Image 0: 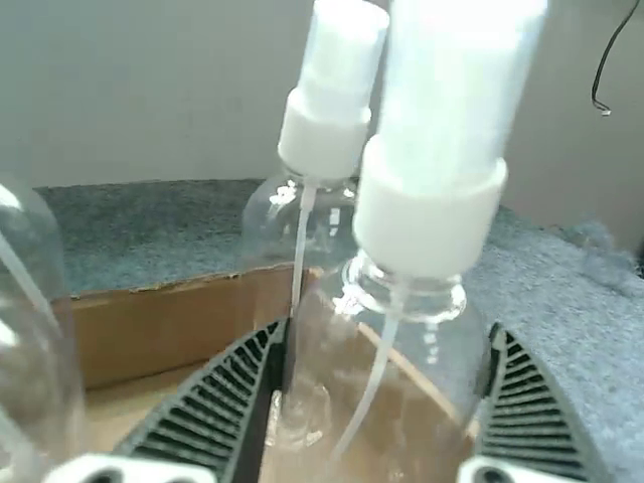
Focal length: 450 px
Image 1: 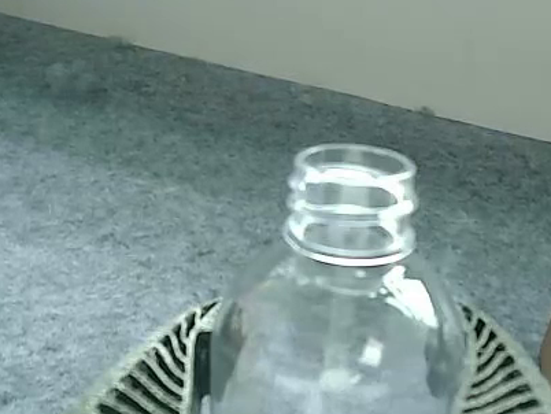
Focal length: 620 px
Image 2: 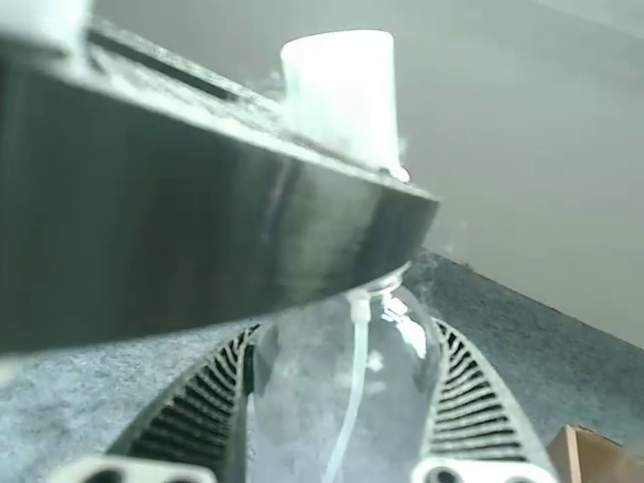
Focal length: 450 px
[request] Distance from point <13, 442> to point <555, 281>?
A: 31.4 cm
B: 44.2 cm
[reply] B
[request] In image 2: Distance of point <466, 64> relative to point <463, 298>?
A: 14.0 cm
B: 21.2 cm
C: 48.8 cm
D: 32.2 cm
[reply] B
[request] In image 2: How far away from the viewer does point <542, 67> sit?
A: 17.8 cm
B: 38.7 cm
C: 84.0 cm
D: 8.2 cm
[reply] B
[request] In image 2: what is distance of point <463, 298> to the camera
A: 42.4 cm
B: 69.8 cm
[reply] A
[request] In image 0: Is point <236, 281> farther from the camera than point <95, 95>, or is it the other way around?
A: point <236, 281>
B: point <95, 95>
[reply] B
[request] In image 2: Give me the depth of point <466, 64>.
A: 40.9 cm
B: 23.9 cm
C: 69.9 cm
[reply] A
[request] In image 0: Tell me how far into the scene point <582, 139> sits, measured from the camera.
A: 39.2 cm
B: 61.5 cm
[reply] B
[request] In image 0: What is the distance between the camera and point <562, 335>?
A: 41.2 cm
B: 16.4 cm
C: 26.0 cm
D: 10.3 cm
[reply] C
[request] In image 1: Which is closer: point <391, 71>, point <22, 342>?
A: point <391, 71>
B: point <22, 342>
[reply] B
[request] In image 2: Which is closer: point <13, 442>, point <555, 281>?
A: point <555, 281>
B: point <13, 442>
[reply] B
